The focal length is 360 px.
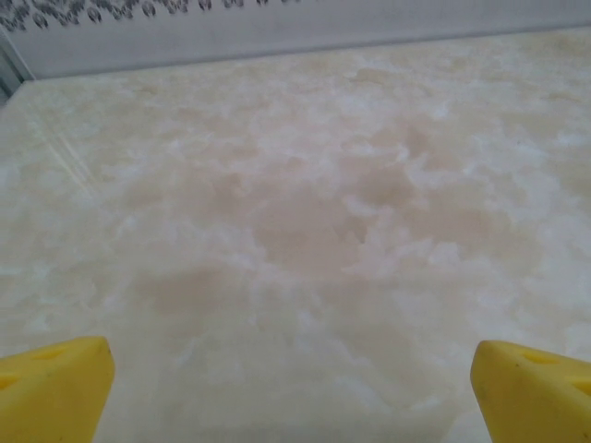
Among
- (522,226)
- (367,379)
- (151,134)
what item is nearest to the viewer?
(367,379)

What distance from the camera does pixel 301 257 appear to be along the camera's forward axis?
0.217 m

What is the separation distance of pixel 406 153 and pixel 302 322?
15.0 cm

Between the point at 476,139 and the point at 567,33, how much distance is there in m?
0.206

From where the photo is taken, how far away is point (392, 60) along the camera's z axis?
13.82 inches

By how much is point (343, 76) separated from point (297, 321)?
0.246 metres

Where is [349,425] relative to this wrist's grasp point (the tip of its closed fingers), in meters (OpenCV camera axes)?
(0.026, 0.055, 0.066)

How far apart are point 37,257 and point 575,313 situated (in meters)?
0.315

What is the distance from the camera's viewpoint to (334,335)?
0.186 meters

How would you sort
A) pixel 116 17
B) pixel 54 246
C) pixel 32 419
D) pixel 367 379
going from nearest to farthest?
pixel 32 419 < pixel 367 379 < pixel 54 246 < pixel 116 17

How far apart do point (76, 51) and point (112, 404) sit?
0.395 metres

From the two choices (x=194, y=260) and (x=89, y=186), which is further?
(x=89, y=186)

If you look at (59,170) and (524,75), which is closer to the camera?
(59,170)

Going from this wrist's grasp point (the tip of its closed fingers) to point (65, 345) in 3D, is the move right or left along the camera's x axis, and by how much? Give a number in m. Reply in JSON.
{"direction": "left", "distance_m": 0.054}

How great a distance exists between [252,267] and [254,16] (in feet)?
0.995

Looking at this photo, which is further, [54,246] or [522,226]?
[54,246]

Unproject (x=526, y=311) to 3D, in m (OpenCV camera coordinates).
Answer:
(0.122, 0.045, 0.184)

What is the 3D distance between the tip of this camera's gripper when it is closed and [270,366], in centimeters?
9.3

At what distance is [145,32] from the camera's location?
394mm

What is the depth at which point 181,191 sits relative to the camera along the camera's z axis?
0.261 m

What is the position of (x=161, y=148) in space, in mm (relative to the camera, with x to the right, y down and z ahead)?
(-105, -62, 296)

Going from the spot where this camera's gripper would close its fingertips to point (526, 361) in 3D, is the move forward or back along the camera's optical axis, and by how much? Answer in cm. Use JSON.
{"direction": "back", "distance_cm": 1.7}

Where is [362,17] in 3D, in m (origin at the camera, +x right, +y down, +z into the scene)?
(0.080, -0.227, 0.394)

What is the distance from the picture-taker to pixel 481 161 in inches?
10.01

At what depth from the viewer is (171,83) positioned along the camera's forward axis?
14.20 inches

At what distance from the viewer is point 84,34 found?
0.393m

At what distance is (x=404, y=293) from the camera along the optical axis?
197 mm
